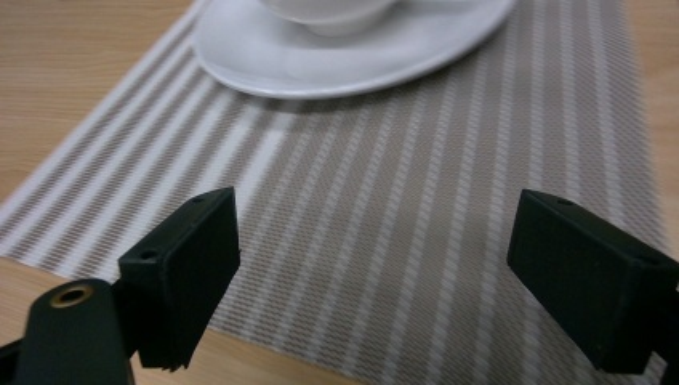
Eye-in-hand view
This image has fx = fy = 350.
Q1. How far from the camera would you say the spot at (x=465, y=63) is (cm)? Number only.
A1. 17.7

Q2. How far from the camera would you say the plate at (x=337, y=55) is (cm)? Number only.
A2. 20.1

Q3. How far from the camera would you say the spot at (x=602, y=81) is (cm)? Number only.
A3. 15.2

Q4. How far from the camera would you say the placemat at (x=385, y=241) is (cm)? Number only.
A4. 13.0

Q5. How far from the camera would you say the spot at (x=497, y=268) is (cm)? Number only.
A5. 11.6

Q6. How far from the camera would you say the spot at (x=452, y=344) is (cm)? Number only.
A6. 10.6

